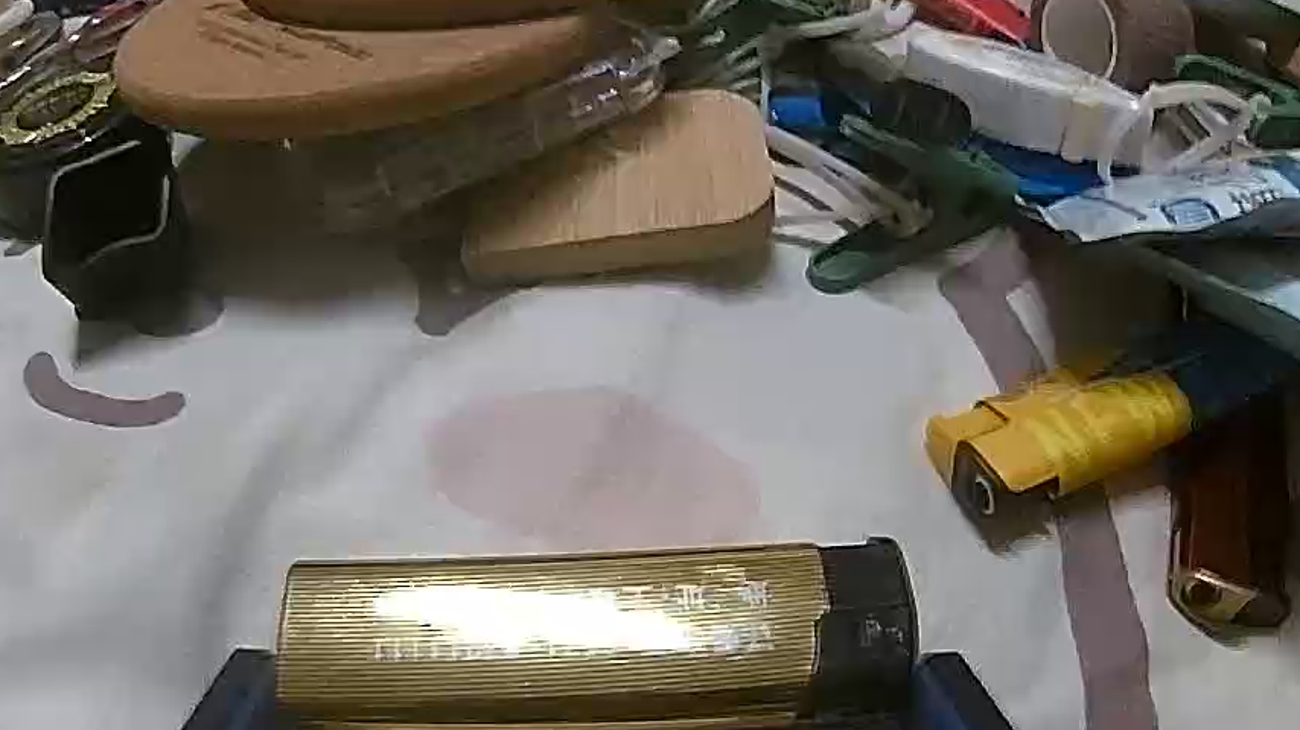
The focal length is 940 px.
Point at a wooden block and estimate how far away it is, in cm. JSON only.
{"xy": [672, 184], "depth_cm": 15.8}
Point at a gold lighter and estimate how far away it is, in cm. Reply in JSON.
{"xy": [714, 637], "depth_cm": 10.7}
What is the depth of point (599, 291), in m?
0.16
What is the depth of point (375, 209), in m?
0.15
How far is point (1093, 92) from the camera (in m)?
0.17
